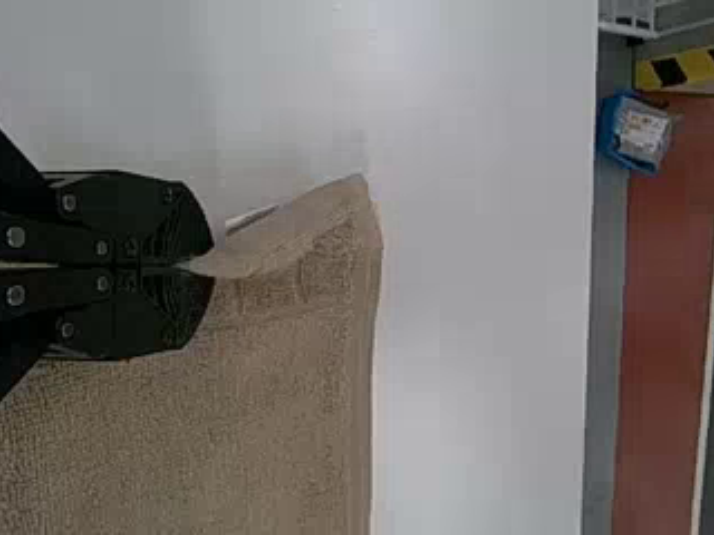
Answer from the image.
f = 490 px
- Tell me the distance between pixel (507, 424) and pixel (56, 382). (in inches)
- about 11.2 in
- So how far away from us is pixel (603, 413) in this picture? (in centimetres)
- about 199.3 cm
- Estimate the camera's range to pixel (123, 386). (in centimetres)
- about 20.9 cm
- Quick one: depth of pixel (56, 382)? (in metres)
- about 0.195 m
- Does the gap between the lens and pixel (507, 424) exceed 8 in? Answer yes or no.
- yes
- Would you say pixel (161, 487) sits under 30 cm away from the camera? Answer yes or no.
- yes
